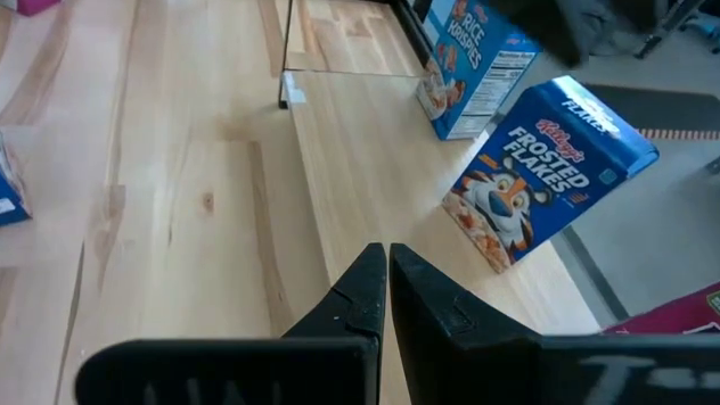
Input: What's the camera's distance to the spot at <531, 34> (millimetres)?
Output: 165 millimetres
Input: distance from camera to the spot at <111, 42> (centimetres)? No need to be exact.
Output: 38 centimetres
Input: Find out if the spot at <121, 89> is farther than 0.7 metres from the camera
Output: no
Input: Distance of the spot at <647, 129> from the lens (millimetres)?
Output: 2287 millimetres
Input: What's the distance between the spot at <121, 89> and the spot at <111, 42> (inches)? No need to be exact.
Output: 3 inches
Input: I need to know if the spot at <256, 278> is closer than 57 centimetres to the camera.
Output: yes
